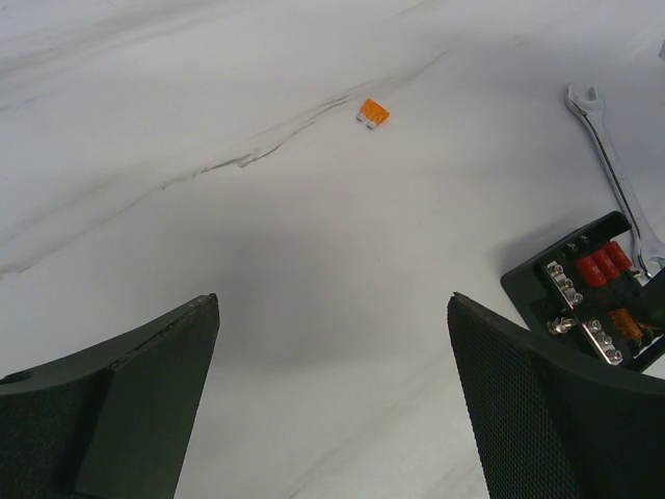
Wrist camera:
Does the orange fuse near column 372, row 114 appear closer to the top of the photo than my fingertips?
yes
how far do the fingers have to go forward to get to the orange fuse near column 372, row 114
17.5 cm
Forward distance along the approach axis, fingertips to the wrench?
10.3 cm
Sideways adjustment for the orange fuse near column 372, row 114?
right by 3.4 cm
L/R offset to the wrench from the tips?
right by 23.6 cm
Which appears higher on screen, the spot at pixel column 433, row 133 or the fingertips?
the spot at pixel column 433, row 133
